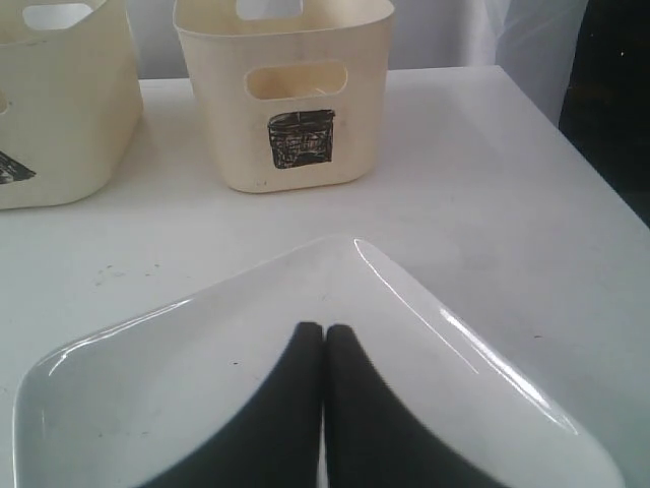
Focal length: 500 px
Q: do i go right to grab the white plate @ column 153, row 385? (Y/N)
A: N
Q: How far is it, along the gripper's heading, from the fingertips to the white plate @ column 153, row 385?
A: 15.5 cm
